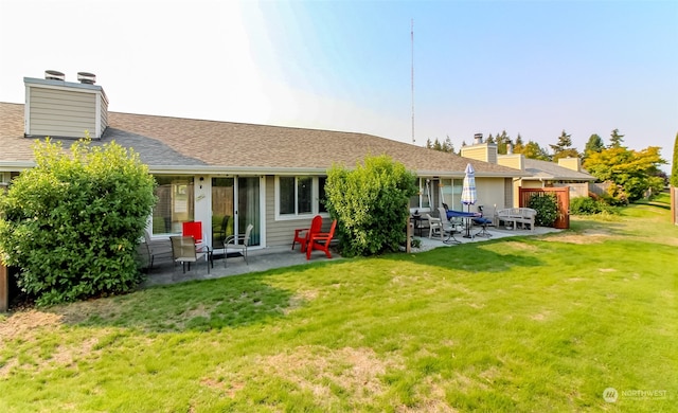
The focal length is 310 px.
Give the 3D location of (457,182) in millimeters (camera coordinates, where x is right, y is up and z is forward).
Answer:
(5073, 1024, 13336)

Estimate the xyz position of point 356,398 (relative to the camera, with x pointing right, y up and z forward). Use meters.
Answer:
(0.15, -1.69, 2.73)

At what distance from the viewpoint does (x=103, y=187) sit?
210 inches

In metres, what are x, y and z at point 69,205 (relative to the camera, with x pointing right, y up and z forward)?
(-4.36, 0.01, 5.02)

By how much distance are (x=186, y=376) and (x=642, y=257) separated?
1082cm

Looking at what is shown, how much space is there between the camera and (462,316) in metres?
4.46

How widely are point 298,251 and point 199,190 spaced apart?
10.3 ft

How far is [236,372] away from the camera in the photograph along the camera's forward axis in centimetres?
311

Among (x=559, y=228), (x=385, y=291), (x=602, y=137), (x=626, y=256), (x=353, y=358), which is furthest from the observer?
(x=602, y=137)

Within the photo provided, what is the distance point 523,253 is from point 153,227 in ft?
32.2

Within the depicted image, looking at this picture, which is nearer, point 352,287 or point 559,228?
point 352,287

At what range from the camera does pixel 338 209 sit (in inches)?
338

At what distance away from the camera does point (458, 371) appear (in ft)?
10.3

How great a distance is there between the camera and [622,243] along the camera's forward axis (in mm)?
10305

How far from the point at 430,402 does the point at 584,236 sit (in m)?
12.1

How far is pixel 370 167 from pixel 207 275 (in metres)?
4.73

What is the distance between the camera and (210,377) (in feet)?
9.91

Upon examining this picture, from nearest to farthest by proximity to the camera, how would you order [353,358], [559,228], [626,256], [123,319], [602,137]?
[353,358] < [123,319] < [626,256] < [559,228] < [602,137]

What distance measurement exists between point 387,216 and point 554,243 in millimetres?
6149

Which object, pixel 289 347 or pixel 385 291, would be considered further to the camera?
pixel 385 291

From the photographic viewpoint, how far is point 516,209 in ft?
43.5

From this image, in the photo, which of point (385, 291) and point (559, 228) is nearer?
point (385, 291)

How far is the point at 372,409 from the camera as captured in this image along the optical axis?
2.59 meters
